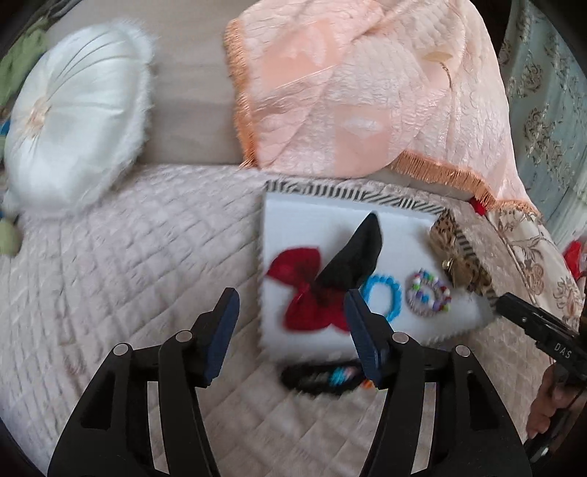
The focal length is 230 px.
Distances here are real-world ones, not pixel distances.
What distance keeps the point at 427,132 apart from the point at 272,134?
0.964ft

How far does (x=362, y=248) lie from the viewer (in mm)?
222

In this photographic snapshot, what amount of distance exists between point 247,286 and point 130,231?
18.1 centimetres

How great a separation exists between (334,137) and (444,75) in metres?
0.285

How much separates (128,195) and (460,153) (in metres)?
0.648

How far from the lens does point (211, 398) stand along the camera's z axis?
0.146m

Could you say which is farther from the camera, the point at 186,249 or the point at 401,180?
the point at 401,180

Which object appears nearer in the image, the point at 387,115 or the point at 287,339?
the point at 287,339

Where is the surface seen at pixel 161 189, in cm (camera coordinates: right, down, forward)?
(-20.8, -8.3, 31.5)

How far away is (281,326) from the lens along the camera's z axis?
7.86 inches

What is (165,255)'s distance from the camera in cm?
23.7

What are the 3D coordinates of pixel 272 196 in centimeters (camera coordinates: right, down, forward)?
(-2.6, -6.2, 31.2)

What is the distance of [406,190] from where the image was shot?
43.1cm

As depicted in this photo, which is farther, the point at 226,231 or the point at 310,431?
the point at 226,231

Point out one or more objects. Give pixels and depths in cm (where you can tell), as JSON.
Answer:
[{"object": "red bow", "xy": [301, 294], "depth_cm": 21.1}, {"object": "white round cushion", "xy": [73, 121]}, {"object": "multicoloured bead bracelet", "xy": [429, 295]}, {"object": "leopard-print bow", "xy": [463, 273], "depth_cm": 23.8}, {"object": "peach fringed blanket", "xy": [367, 84], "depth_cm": 30.5}, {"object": "black pouch", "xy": [354, 261], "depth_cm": 20.5}]

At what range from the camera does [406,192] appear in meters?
0.425

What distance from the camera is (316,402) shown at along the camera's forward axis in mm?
157

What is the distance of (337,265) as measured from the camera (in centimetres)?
20.7
